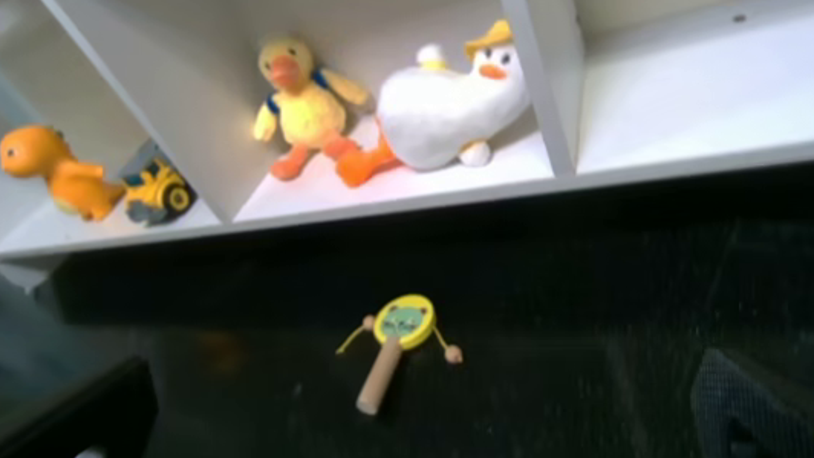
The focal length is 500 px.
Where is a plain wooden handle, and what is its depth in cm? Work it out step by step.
Position in the image: (381, 374)
Endpoints: (364, 411), (397, 338)
Size in pixels = sqrt((397 - 364)**2 + (411 - 338)**2) = 80 px
True size ~ 5.8 cm
Distance from the camera = focal length * true size / size in pixels = 500 * 5.8 / 80 = 36.2 cm
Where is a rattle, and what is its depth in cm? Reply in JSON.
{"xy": [401, 325], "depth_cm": 39.2}
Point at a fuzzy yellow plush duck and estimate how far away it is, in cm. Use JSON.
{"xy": [309, 109], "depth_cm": 47.7}
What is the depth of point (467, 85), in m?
0.343
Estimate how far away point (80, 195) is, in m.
0.613
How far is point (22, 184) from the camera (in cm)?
79.2
